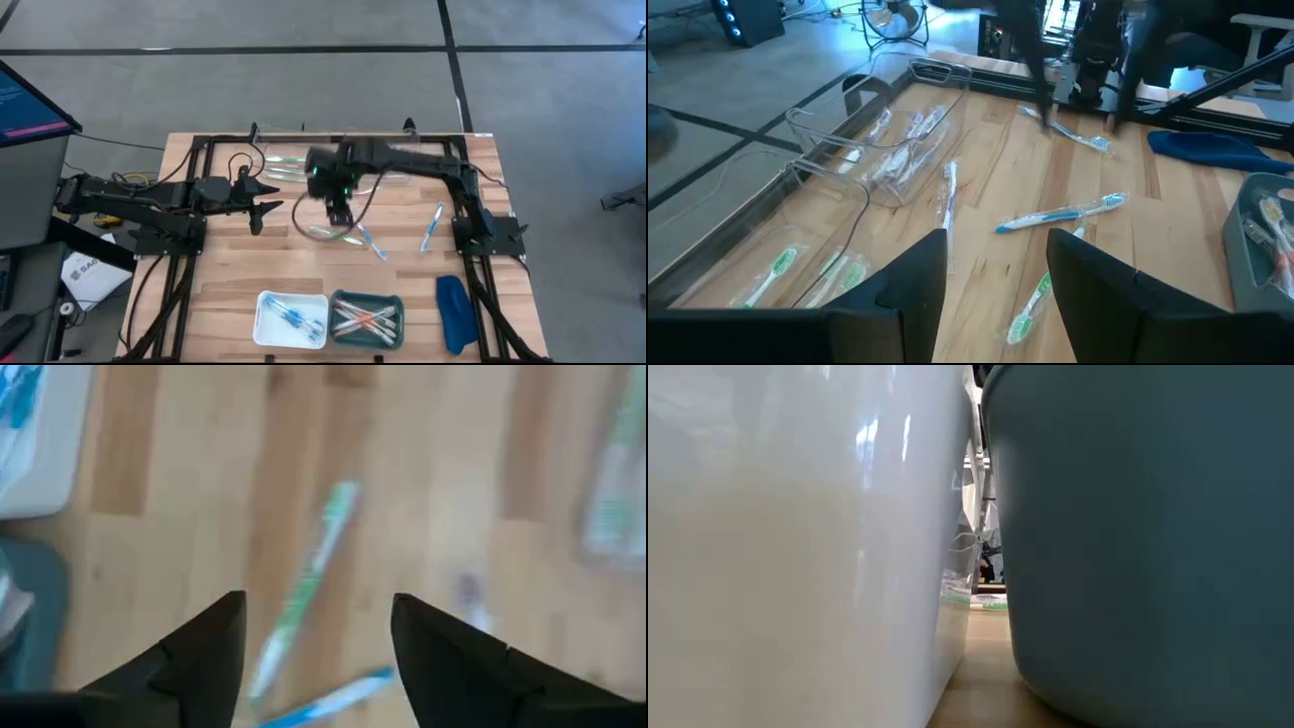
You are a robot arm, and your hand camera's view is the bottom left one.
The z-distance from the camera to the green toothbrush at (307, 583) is 31.2 cm.
